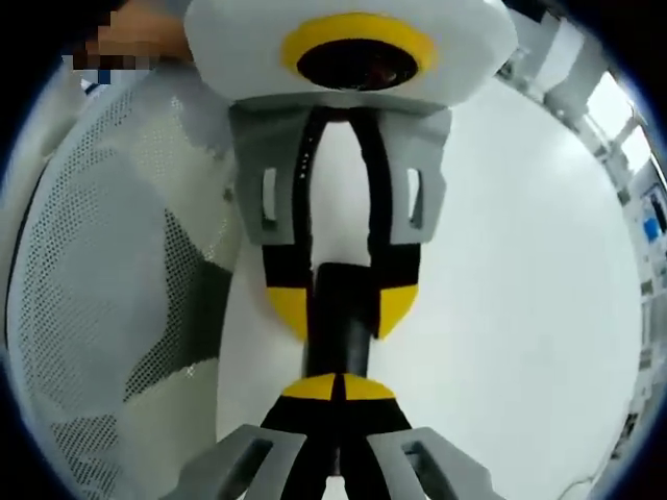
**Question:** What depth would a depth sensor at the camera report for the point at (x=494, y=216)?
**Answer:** 17.7 cm

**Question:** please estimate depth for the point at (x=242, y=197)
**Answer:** 8.7 cm

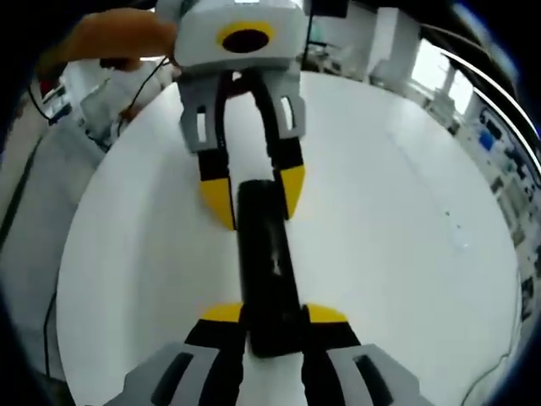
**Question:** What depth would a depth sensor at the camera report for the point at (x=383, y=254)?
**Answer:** 15.1 cm

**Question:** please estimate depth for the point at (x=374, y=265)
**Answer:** 14.5 cm

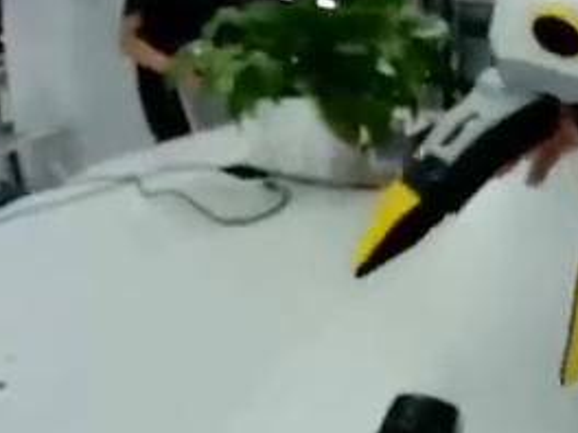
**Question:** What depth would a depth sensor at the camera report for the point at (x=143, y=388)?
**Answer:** 27.2 cm

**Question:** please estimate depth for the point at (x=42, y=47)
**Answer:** 275.0 cm

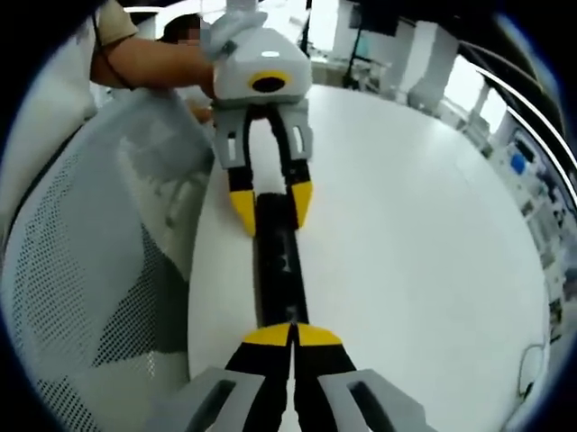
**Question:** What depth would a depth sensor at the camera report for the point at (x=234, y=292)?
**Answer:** 16.2 cm

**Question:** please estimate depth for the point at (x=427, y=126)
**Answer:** 51.5 cm

